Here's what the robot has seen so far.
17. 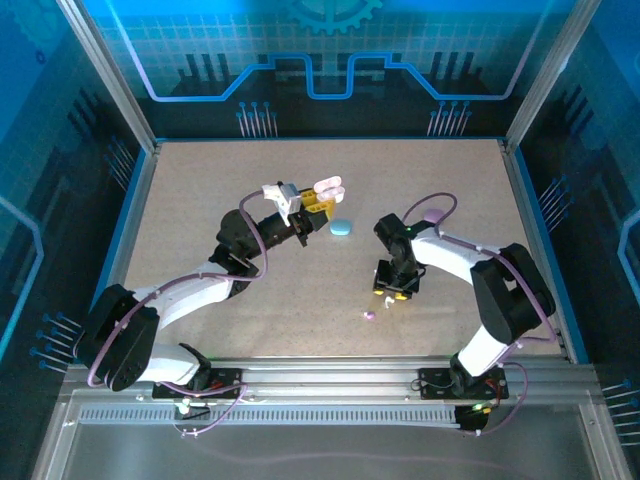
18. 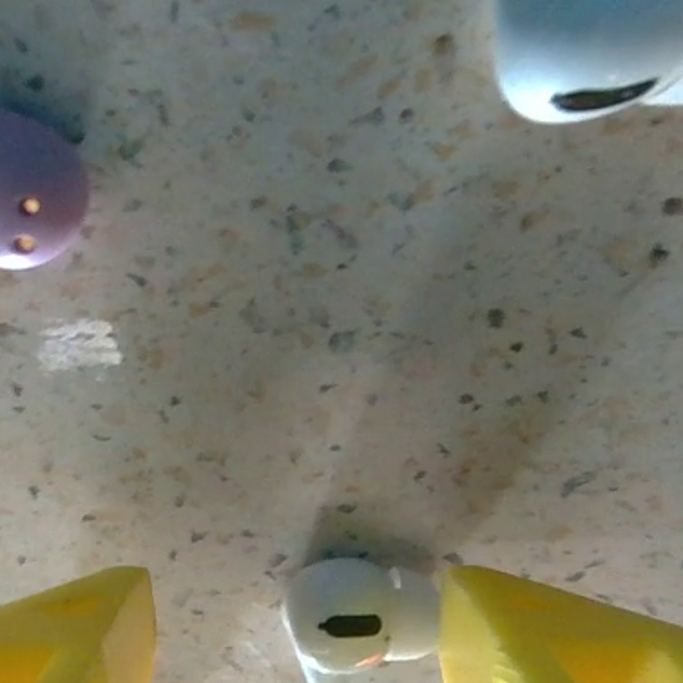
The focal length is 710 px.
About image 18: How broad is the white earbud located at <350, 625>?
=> Best guess: 1.5 cm.
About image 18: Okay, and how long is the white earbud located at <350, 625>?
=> Looks like 2.1 cm.
